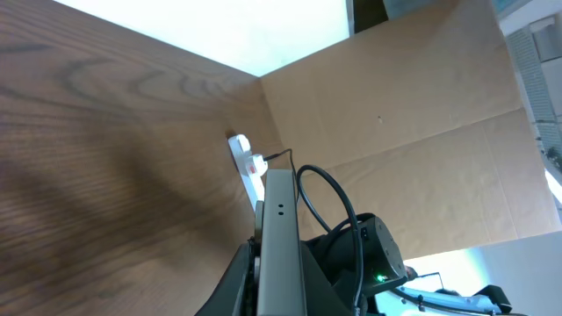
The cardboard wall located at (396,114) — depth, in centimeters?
Around 96.3 centimeters.
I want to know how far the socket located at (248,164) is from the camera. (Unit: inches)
Around 26.0 inches.
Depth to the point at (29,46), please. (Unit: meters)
Around 0.301 meters.
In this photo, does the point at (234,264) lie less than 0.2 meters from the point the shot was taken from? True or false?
True.
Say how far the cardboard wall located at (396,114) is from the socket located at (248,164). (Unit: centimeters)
Around 57.6 centimeters.
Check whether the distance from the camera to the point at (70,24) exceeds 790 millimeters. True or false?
False.
